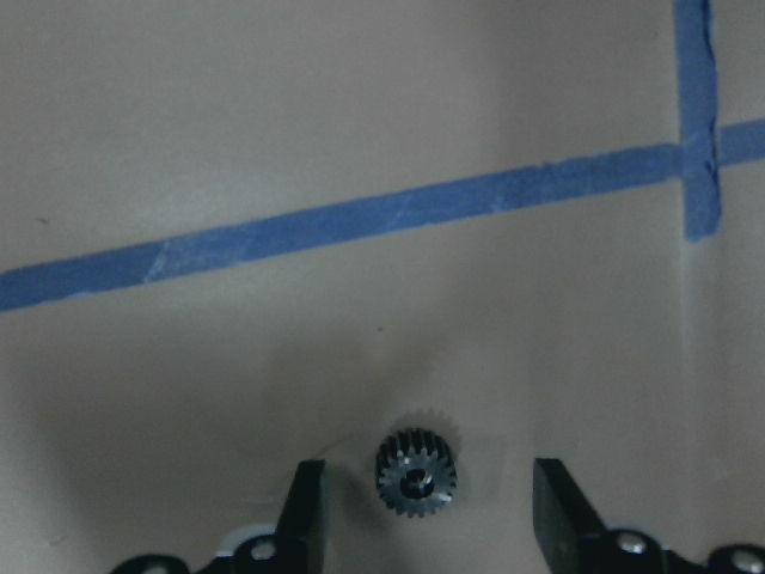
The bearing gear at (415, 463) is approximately 2 centimeters in width.
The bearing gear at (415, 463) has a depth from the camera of 15 centimeters.
